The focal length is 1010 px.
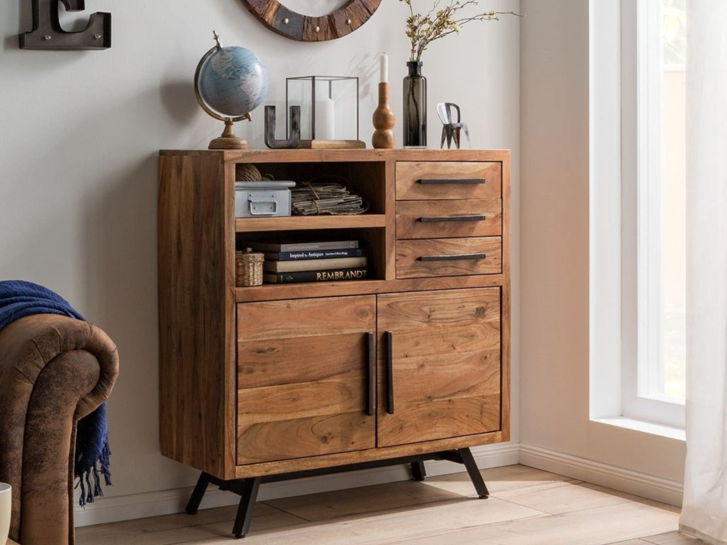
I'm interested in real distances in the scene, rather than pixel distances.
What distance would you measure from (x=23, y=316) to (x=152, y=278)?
803mm

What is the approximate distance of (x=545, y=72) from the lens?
11.2 feet

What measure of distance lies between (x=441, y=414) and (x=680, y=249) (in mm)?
954

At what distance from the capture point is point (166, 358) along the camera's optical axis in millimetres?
2898

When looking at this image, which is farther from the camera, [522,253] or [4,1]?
[522,253]

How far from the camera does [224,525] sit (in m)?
2.85

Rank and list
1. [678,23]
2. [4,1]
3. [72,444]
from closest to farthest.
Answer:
[72,444] → [4,1] → [678,23]

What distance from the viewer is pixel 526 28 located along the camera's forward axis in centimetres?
349

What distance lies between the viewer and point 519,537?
273 centimetres

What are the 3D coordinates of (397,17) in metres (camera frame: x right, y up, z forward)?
(0.11, 0.83, 3.28)

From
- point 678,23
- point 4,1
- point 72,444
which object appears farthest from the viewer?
point 678,23

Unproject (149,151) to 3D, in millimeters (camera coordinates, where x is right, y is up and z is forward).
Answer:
(-609, 346, 2877)

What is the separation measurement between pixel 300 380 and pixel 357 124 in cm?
81

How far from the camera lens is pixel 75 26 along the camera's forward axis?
2744 millimetres

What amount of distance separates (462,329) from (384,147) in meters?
0.59

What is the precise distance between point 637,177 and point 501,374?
79cm

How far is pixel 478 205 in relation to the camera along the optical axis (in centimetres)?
302

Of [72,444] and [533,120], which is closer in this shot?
[72,444]

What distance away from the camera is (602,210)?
329 cm

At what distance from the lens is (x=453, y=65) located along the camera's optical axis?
338 centimetres

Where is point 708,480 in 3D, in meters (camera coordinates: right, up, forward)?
(0.91, -0.55, 2.66)

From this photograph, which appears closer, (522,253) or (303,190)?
(303,190)

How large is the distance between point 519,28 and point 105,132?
151cm
